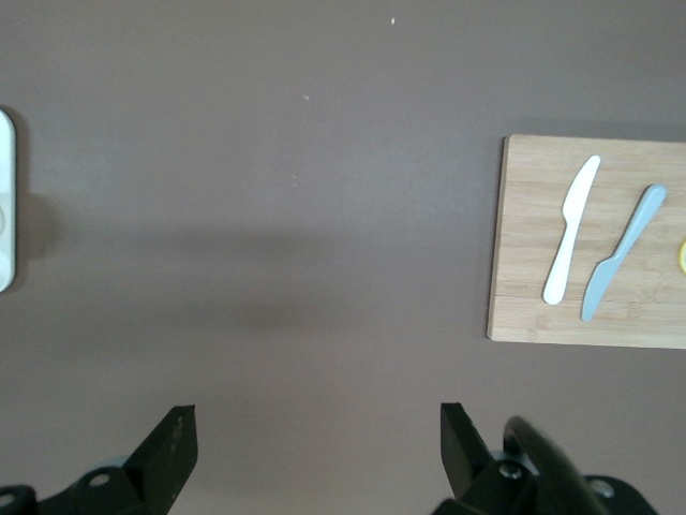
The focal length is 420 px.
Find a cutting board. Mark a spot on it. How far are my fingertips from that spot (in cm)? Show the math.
Where the fingertips would meet: pixel (318, 410), depth ~ 16.4 cm
Cutting board: pixel (641, 310), depth ~ 48.9 cm
Forward = object depth - fingertip depth = 48.9 - 16.4 = 32.5 cm
Right of the fingertips ~ 36.4 cm
Down from the fingertips ~ 0.1 cm
Straight-line distance = sqrt(forward**2 + right**2 + down**2) = sqrt(32.5**2 + 36.4**2 + 0.1**2) = 48.8 cm
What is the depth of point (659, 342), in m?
0.50
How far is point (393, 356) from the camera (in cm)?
50.5
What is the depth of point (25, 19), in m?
0.45
